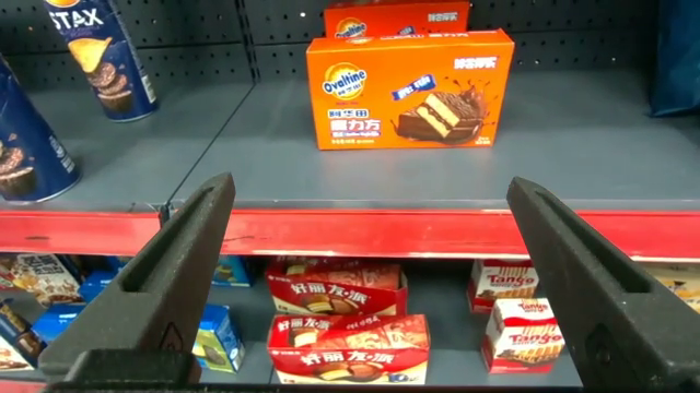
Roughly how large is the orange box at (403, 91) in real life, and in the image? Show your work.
Real size: about 17.6 cm
Edges: (311, 96), (505, 87)
Size in pixels = sqrt((505 - 311)^2 + (96 - 87)^2) = 194 px
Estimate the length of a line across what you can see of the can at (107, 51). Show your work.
Real size: about 6.6 cm
Edges: (80, 65), (131, 40)
Size in pixels = sqrt((131 - 80)^2 + (65 - 40)^2) = 57 px
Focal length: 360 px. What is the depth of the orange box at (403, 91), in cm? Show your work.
Depth = focal length * real size / size in pixels = 360 * 17.6 / 194 = 32.7 cm
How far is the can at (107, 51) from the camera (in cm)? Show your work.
Depth = focal length * real size / size in pixels = 360 * 6.6 / 57 = 41.7 cm
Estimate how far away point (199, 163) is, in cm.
37.8
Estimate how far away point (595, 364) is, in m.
0.079
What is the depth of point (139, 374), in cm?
5.8
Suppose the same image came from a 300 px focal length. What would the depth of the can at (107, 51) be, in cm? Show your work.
Depth = focal length * real size / size in pixels = 300 * 6.6 / 57 = 34.7 cm
